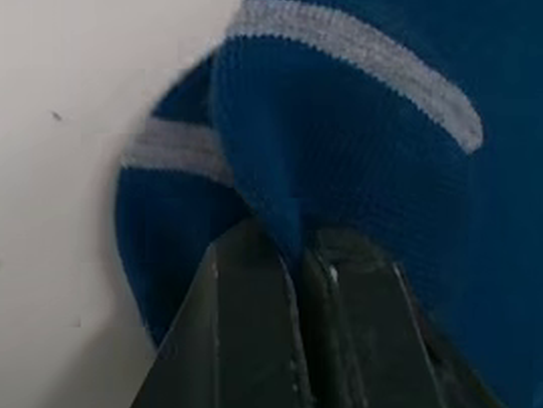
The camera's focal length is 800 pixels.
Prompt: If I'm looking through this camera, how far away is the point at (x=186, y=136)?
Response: 0.113 metres from the camera.

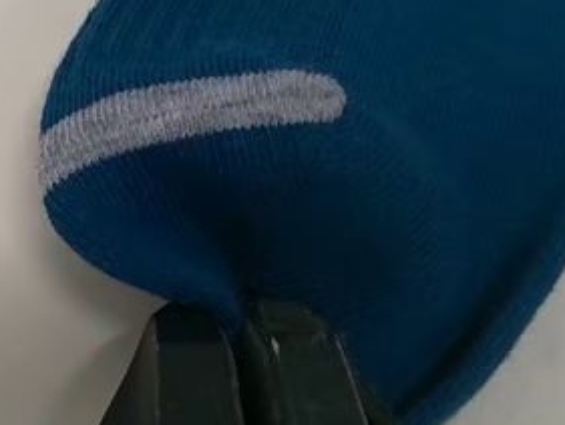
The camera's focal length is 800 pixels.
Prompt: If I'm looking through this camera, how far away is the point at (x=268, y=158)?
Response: 0.094 metres from the camera.

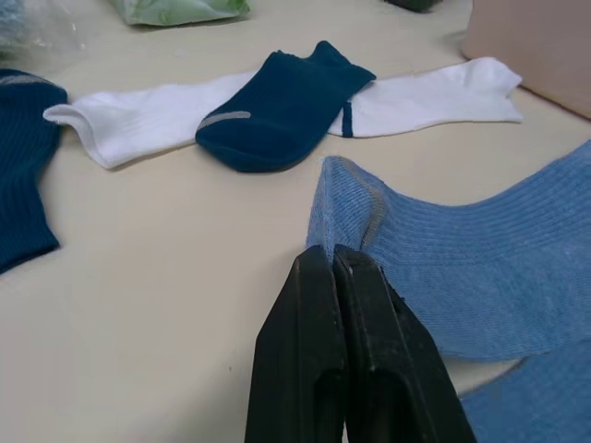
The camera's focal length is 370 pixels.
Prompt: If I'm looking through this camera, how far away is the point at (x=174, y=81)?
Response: 0.311 metres from the camera.

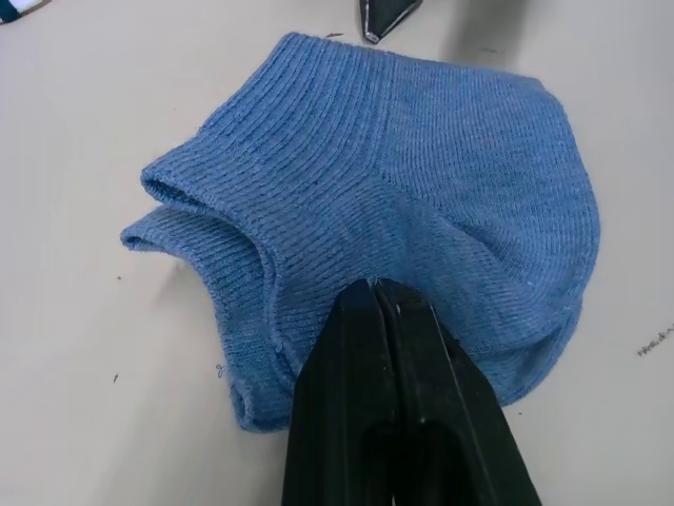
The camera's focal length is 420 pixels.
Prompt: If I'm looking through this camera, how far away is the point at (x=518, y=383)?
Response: 0.089 metres from the camera.

